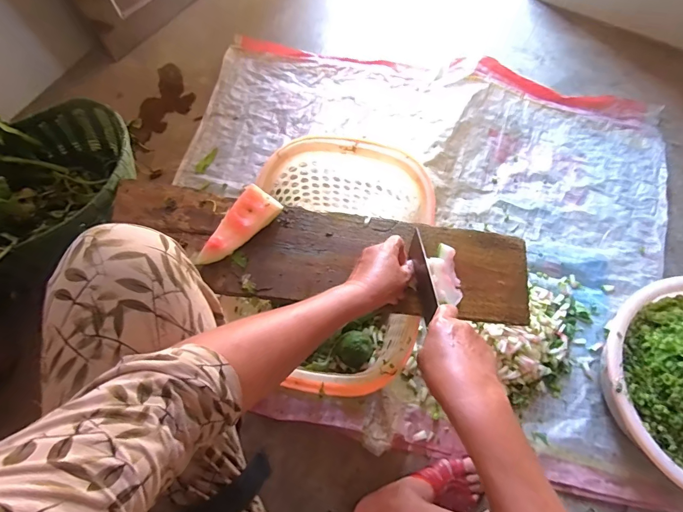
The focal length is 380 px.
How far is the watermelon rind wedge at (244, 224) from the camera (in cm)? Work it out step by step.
Opposite edges: (256, 185), (196, 264)
Real size ~ 14.4 cm
Apparent size = sqrt((256 - 196)**2 + (264 - 185)**2) = 99 px
Depth = focal length * real size / apparent size = 380 * 14.4 / 99 = 55.3 cm
